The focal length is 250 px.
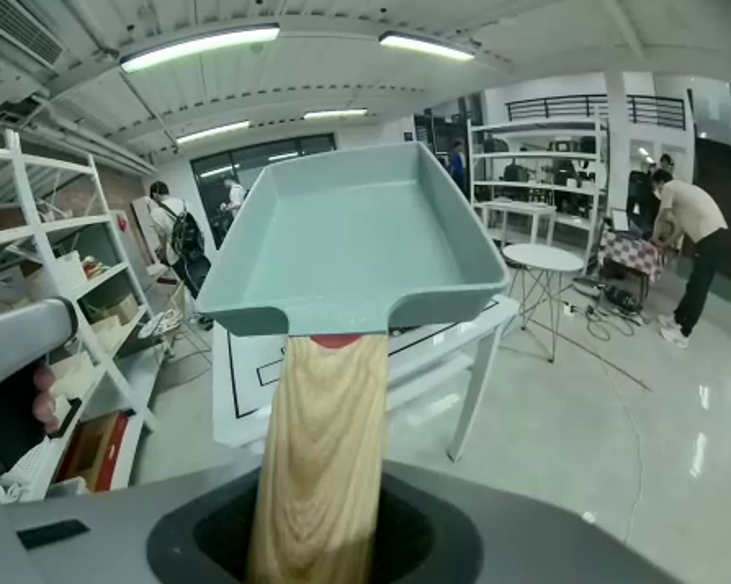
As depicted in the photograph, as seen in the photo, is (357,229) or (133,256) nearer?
(357,229)

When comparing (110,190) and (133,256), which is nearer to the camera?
(133,256)

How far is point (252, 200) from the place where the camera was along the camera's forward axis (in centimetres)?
18.6

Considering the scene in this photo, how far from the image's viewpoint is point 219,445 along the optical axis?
1131 mm

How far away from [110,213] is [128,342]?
126.8 cm

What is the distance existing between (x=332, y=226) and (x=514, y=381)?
167.4 cm

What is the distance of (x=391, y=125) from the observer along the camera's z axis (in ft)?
19.299

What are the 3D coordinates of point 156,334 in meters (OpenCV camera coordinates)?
(-1.551, 0.266, 1.433)

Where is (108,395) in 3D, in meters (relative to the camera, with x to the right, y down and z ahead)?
(-1.876, 0.693, 1.127)

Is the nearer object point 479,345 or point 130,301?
point 479,345

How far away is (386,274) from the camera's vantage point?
0.555ft

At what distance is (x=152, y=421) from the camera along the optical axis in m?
1.174

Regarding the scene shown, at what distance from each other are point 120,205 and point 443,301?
17.311 ft

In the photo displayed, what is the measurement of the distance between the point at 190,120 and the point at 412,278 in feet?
15.362

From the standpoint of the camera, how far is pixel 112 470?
2.189 ft

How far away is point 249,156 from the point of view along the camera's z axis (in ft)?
16.814

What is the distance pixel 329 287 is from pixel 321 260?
0.088 feet

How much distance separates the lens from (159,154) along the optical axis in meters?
4.147

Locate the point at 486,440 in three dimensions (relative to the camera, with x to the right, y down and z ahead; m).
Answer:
(0.641, 0.715, 1.085)

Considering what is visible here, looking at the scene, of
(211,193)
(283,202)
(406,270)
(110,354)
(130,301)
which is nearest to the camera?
(406,270)

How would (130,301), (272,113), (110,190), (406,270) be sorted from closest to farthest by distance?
(406,270) → (130,301) → (110,190) → (272,113)

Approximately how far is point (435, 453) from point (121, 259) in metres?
2.790

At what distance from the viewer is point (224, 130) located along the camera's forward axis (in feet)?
11.369
